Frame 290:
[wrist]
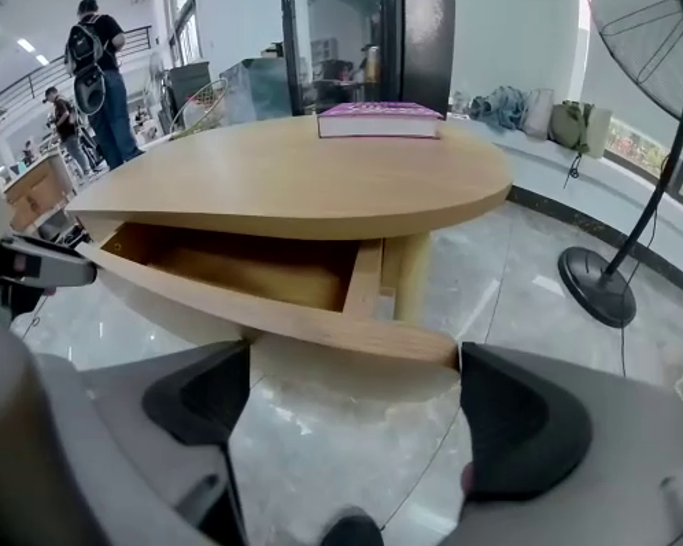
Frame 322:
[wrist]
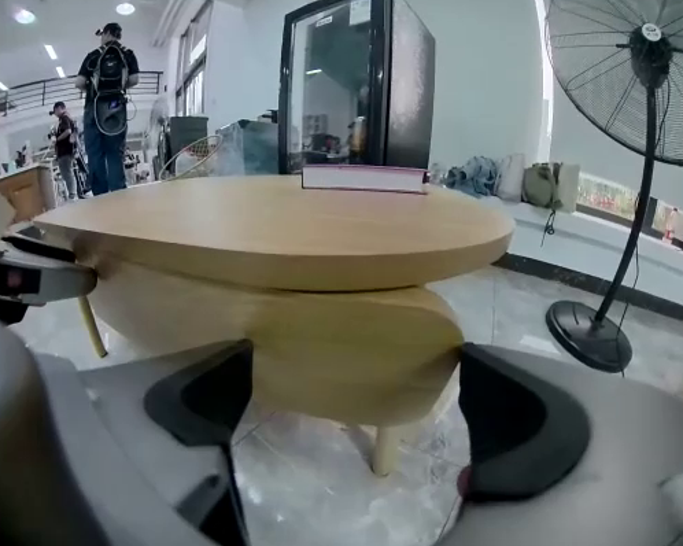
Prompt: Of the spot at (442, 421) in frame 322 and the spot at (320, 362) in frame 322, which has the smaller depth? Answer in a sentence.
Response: That's the spot at (320, 362) in frame 322.

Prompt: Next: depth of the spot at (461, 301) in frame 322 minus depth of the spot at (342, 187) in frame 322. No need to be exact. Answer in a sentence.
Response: The spot at (461, 301) in frame 322 is farther by 0.55 m.

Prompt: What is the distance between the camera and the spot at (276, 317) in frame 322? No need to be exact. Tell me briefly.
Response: Somewhere near 0.07 m.

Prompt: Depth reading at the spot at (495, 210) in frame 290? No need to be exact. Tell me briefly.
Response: Somewhere near 0.90 m.

